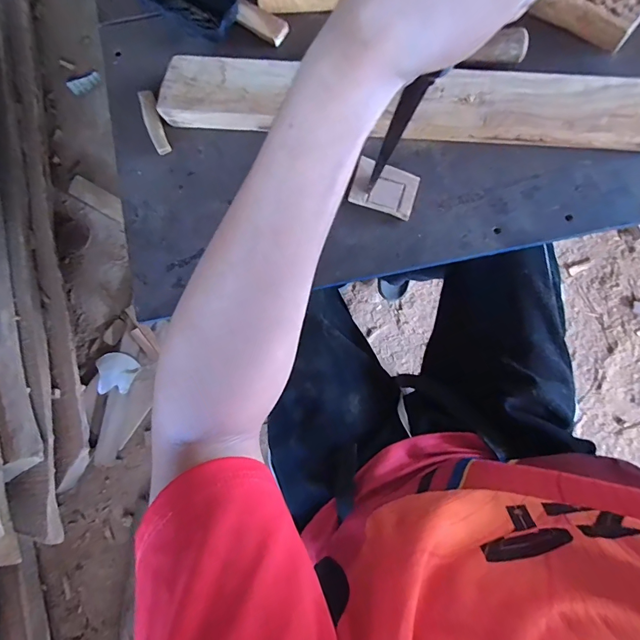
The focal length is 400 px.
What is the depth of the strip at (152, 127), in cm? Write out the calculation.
Opposite edges: (143, 90), (164, 155)
Real span: about 6.8 cm
Span in pixels = sqrt((164 - 143)^2 + (155 - 90)^2) = 68 px
Distance from the camera = focal length * real span / span in pixels = 400 * 6.8 / 68 = 40.0 cm
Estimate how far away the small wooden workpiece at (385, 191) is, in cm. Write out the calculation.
Opposite edges: (354, 176), (416, 197)
Real span: about 6.3 cm
Span in pixels = sqrt((416 - 354)^2 + (197 - 176)^2) = 65 px
Distance from the camera = focal length * real span / span in pixels = 400 * 6.3 / 65 = 38.8 cm
